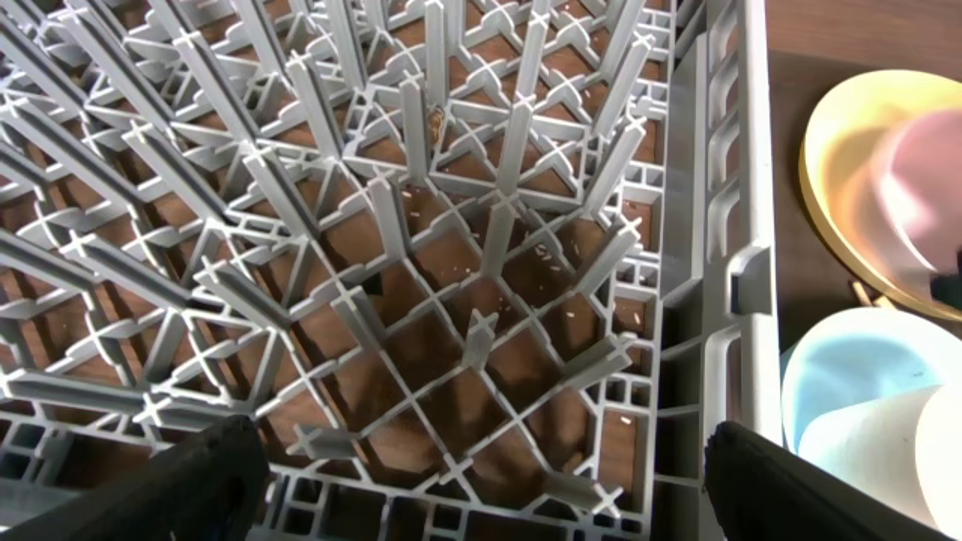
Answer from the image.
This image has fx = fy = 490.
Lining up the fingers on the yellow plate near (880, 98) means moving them 28.0 centimeters right and 3.1 centimeters up.
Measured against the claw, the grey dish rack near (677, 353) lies right.
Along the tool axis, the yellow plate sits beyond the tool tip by 29.2 centimeters.
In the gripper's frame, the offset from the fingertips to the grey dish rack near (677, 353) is 9.7 centimeters right, 7.3 centimeters down and 13.2 centimeters forward.
